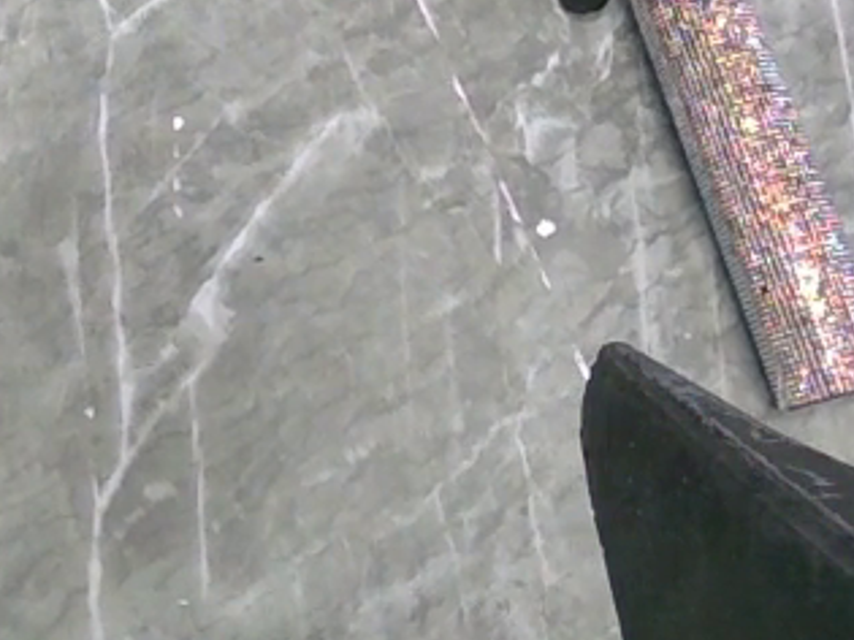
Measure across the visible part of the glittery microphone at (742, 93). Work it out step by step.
Real span: about 3.7 cm
Endpoints: (674, 118), (781, 80)
Span in the image = sqrt((781 - 674)^2 + (118 - 80)^2) = 114 px
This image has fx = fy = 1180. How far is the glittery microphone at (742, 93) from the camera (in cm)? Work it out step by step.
Depth = focal length * real span / span in the image = 1180 * 3.7 / 114 = 38.3 cm
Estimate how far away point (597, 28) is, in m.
0.43
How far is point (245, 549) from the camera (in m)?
0.33
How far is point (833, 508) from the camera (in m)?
0.09
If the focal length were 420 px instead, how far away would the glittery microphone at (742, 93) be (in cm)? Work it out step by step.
Depth = focal length * real span / span in the image = 420 * 3.7 / 114 = 13.6 cm
